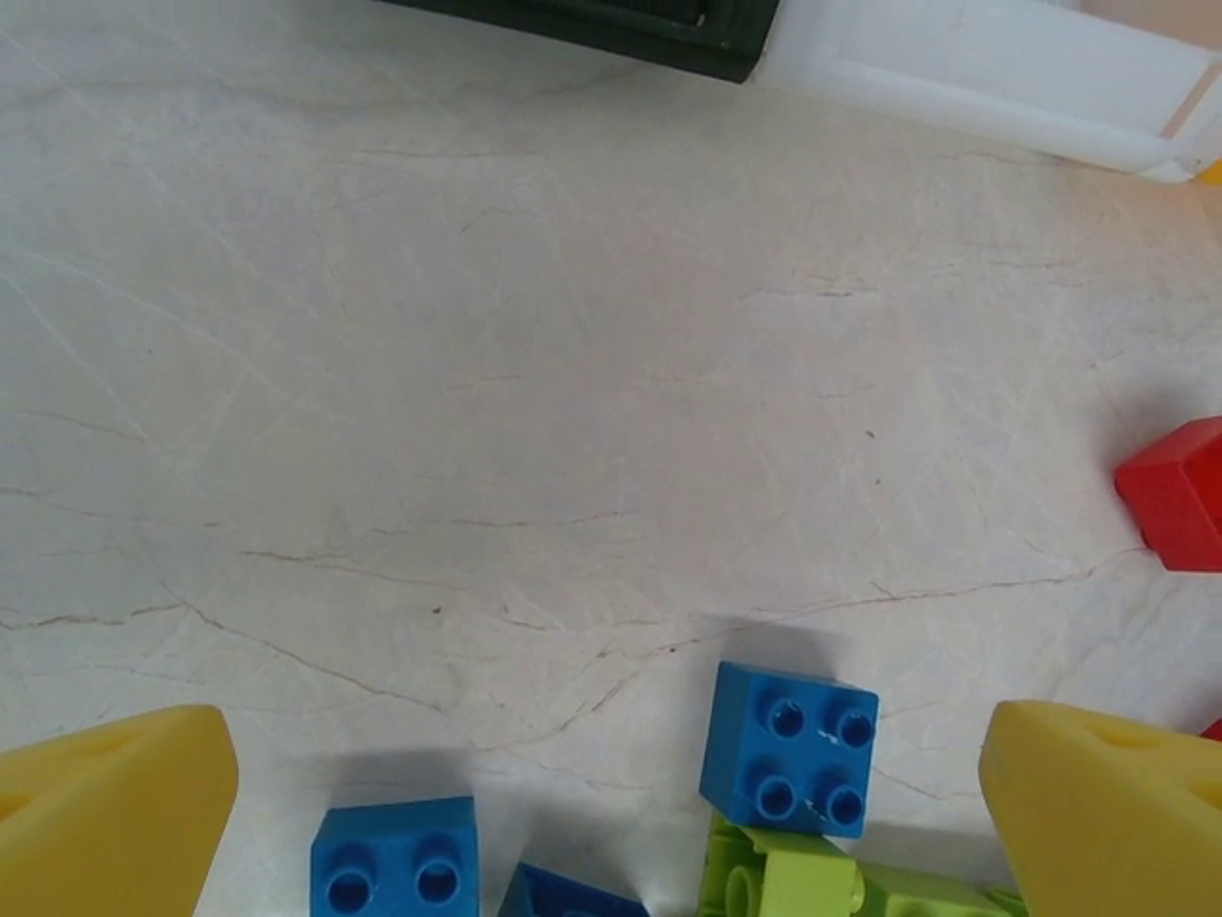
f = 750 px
If the blue lego at pixel column 791, row 736 slid into the blue brick at pixel column 545, row 887, which way would the blue brick at pixel column 545, row 887 get knocked from the camera's view, left or right?
left
With x counting up from the image's left edge, would assigning the blue lego at pixel column 791, row 736's x to the blue brick at pixel column 545, row 887 by mistake give an x that is too small or too large?
too large
